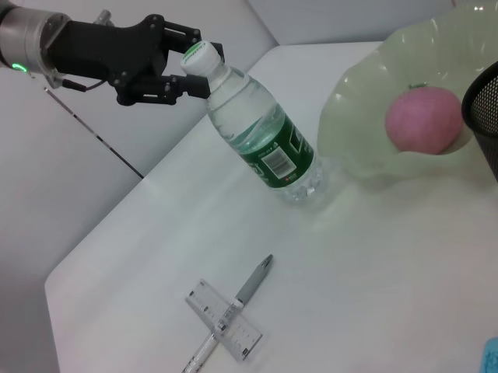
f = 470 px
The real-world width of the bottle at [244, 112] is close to 60 mm.
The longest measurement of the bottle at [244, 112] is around 185 mm.
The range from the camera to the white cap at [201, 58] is 393 mm.
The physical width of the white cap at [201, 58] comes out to 31 mm.
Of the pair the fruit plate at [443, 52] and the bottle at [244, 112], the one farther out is the fruit plate.
